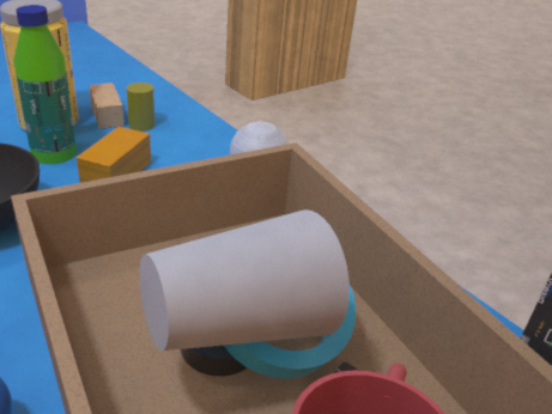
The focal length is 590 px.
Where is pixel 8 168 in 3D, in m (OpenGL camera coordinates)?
(-0.269, 0.040, -0.575)

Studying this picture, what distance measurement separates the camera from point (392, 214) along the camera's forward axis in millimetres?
1817

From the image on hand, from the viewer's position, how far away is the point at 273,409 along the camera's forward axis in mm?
394

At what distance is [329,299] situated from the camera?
351 millimetres

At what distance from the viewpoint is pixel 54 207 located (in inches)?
18.38

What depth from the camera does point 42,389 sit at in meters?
0.389

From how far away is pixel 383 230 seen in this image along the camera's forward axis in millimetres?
456

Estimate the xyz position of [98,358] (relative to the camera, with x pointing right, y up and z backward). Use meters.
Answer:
(-0.129, -0.110, -0.414)

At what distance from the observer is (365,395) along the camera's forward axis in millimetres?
325

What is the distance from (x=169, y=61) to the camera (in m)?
2.771

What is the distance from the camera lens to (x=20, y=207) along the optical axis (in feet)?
1.448
